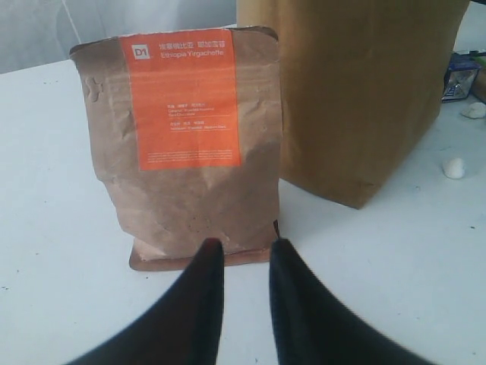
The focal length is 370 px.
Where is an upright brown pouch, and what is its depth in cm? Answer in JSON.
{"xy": [186, 145], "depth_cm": 24.0}
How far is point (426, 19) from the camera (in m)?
0.284
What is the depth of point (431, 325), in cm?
25.3
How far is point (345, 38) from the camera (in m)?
0.265
